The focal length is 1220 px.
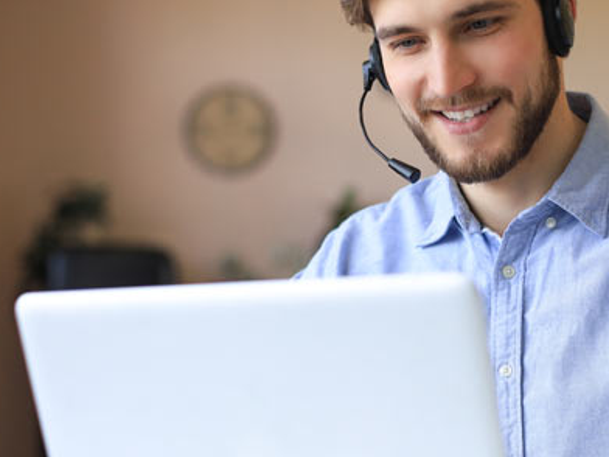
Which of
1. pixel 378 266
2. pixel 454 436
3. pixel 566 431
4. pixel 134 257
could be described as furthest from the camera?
pixel 134 257

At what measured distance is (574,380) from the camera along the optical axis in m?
1.29

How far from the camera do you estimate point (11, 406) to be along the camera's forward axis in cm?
555

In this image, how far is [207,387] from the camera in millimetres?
868

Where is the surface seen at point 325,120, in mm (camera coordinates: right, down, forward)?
(98, -507, 5714)

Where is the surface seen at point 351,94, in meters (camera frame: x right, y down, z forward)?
(0.22, -0.64, 5.77)

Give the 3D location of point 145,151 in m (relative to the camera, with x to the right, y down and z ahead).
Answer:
(-0.73, -0.36, 5.70)

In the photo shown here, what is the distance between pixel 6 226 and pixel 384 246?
433cm

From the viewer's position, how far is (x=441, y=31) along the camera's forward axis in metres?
1.35

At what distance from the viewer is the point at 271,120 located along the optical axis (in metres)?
5.72

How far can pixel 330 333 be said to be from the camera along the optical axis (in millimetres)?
830

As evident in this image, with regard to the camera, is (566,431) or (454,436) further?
(566,431)

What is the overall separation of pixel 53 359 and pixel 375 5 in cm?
68

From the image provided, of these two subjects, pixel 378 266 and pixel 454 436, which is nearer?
pixel 454 436

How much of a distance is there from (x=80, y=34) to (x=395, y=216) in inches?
173

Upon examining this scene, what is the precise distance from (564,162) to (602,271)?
0.19 metres

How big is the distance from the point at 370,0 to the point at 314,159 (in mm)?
4259

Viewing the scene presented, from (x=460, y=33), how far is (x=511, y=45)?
0.06 metres

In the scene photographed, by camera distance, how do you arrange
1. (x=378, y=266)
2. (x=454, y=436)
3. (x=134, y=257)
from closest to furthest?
(x=454, y=436) < (x=378, y=266) < (x=134, y=257)

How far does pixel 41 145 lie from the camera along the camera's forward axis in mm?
5664

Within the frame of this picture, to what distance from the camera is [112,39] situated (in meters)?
5.73

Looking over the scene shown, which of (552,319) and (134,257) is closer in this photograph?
(552,319)

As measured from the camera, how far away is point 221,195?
5698mm
